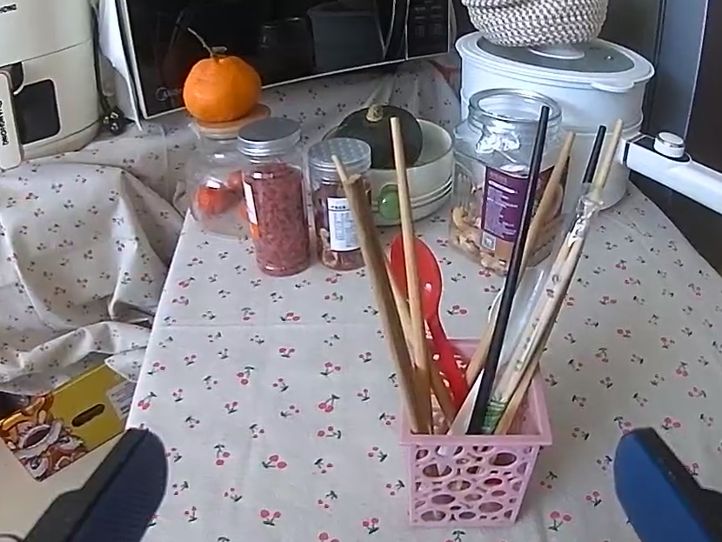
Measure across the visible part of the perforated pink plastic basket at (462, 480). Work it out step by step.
Real span ≈ 7.2 cm
Opposite edges: (406, 463), (544, 448)
Apparent span = √((544 - 406)² + (463 - 448)²) = 139 px
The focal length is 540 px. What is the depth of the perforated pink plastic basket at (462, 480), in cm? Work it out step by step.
Distance = focal length · real span / apparent span = 540 · 7.2 / 139 = 28.0 cm
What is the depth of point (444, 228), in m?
0.588
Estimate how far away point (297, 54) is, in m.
0.637
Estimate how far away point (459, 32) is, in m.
0.780
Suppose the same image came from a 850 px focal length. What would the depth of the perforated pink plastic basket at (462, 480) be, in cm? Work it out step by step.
Distance = focal length · real span / apparent span = 850 · 7.2 / 139 = 44.0 cm
